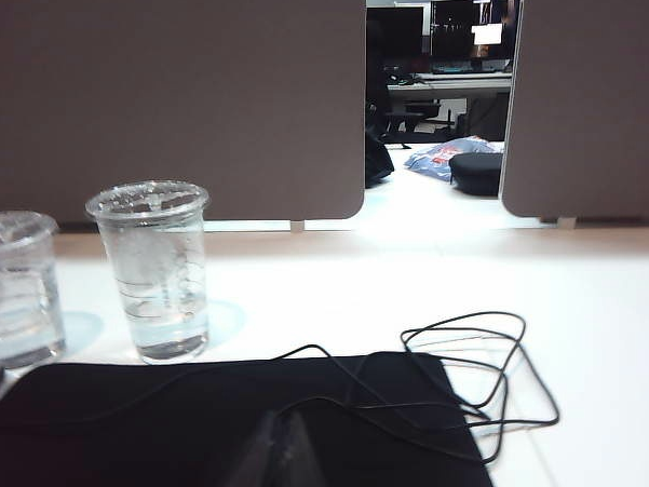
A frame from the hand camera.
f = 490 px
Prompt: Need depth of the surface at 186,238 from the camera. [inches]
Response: 16.1 inches.

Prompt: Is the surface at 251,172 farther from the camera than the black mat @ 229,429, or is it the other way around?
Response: The surface at 251,172.

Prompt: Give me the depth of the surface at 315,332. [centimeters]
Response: 48.5 centimeters.

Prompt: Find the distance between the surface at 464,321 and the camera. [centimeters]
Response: 49.5 centimeters.

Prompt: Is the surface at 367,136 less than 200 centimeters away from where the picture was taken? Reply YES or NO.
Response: YES.

